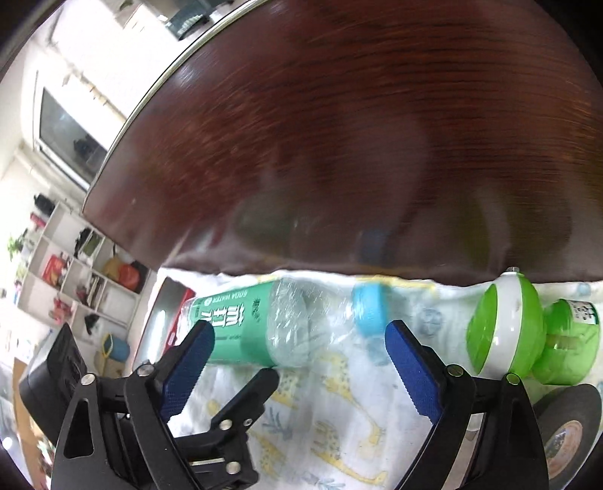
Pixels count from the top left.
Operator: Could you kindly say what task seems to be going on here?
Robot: Picking up a plastic bottle
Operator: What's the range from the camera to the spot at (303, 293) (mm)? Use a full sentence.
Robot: The estimated depth of the spot at (303, 293) from the camera is 154mm.
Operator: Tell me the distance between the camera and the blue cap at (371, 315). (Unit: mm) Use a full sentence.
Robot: In camera coordinates, the blue cap at (371, 315) has a depth of 116mm.
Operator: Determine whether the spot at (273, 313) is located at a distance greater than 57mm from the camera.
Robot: Yep
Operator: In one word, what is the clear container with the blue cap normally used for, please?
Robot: Drinking
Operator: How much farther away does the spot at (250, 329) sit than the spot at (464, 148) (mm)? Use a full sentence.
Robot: The difference in camera distance, the spot at (250, 329) minus the spot at (464, 148), is 78mm.
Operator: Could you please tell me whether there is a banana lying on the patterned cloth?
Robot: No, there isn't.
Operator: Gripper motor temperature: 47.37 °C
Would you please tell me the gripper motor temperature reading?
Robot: 47.37 °C
